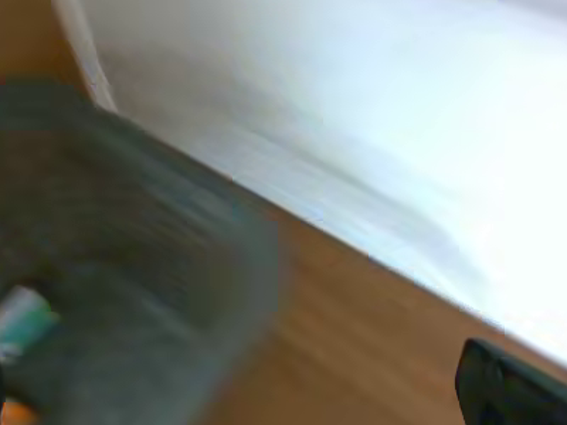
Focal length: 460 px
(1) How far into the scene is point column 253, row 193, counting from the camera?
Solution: Approx. 632 mm
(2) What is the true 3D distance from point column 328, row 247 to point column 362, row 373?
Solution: Approx. 154 mm
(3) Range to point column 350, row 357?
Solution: Approx. 520 mm
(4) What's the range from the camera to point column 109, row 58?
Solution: Approx. 588 mm
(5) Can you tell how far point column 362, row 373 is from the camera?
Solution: Approx. 513 mm
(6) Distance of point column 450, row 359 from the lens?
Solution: Approx. 526 mm
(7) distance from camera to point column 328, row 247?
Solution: Approx. 589 mm
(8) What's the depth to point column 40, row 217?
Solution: Approx. 533 mm
